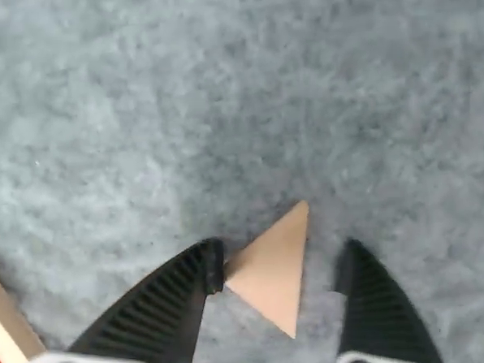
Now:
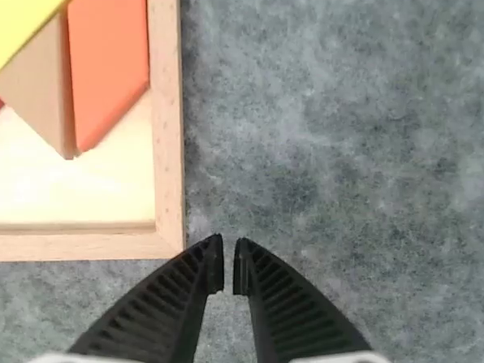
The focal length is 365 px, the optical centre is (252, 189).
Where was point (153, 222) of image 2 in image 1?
out of view
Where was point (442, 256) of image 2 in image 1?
out of view
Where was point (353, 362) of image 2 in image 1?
on the gripper
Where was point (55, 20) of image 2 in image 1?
out of view
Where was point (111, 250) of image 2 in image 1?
out of view
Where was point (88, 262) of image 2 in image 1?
out of view
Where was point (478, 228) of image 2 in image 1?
out of view
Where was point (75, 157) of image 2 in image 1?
out of view
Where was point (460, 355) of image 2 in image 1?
out of view
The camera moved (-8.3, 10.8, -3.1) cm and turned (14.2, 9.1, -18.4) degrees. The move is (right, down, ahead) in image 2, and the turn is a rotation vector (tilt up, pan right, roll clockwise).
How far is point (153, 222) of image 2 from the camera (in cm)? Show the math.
Match in image 1: out of view, so can't triangulate
Estimated depth ≈ 13.9 cm
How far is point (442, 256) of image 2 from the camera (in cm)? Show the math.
Match in image 1: out of view, so can't triangulate
Estimated depth ≈ 14.7 cm
